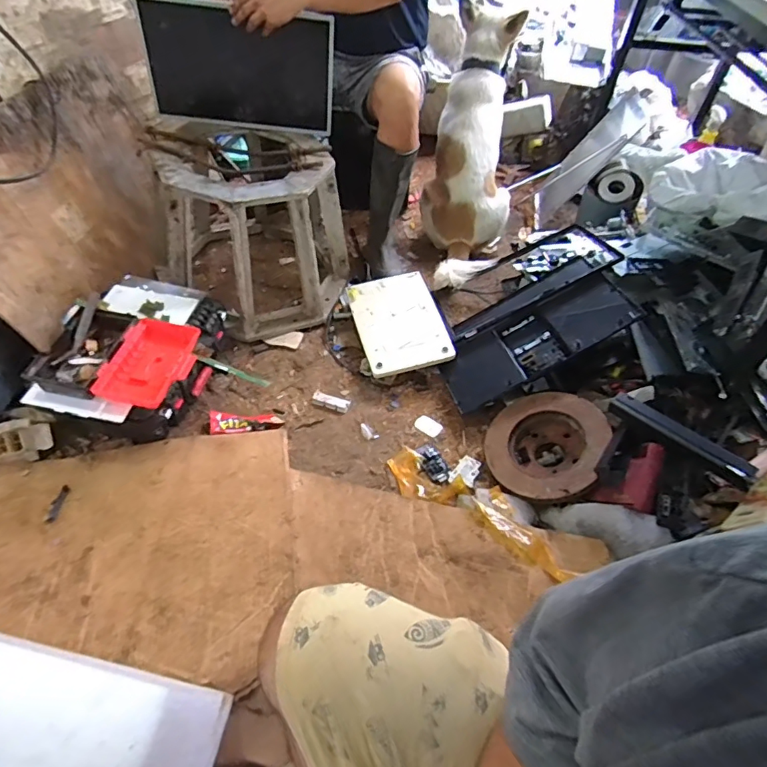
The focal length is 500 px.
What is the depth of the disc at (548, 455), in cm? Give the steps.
Edges: (483, 442), (610, 441)
True size ≈ 26.4 cm
Apparent size = sqrt((610 - 483)^2 + (442 - 441)^2) = 127 px
Distance from the camera = focal length * true size / apparent size = 500 * 26.4 / 127 = 103.9 cm
